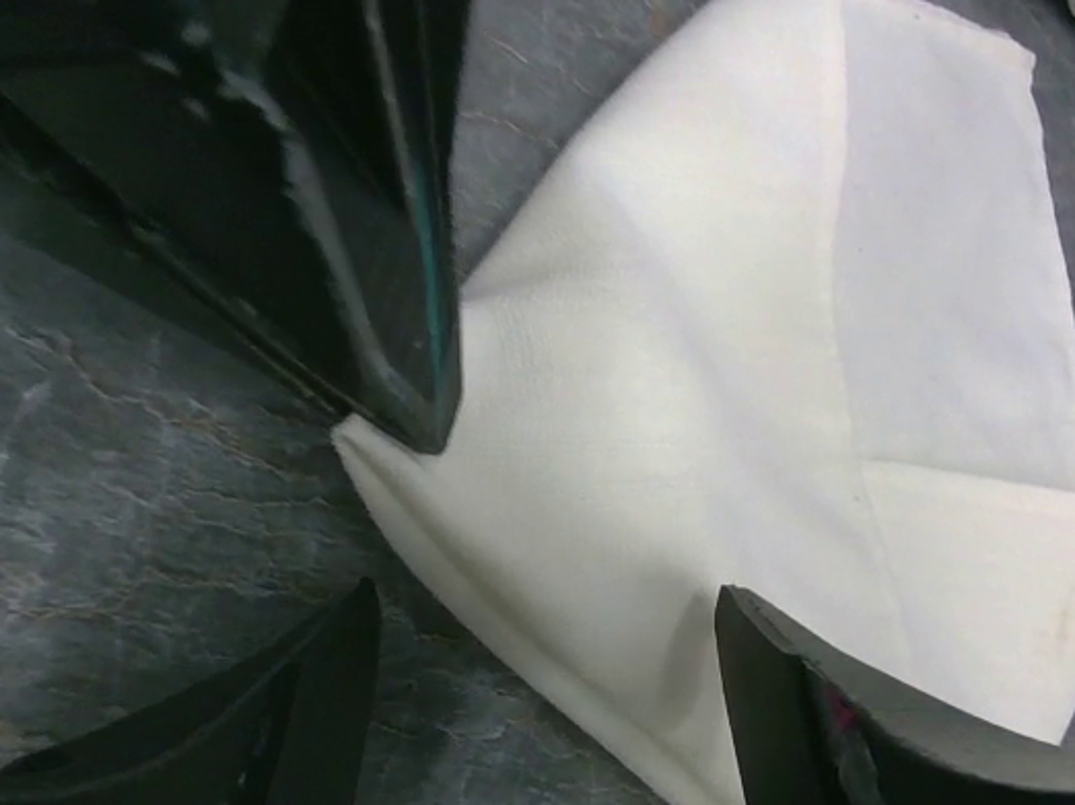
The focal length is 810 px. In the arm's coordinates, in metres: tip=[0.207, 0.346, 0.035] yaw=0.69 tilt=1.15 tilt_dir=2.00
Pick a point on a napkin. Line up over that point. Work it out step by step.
Napkin: at (773, 361)
Where the gripper would land: (519, 612)
Gap right in the image ~ 0.080 m
Gap up in the image ~ 0.070 m
Image right, in the arm's axes = (cos(yaw), sin(yaw)) = (cos(0.69), sin(0.69)) = (0.771, 0.637)
Image up, in the arm's axes = (-sin(yaw), cos(yaw)) = (-0.637, 0.771)
Move = gap right * image right + gap up * image up = 0.080 * (0.771, 0.637) + 0.070 * (-0.637, 0.771) = (0.017, 0.105) m
Target = tip + move = (0.207, 0.346) + (0.017, 0.105) = (0.224, 0.451) m
Length of the move = sqrt(0.017**2 + 0.105**2) = 0.106 m
Lined up already (within 0.02 m)? 0.106 >= 0.02, so no
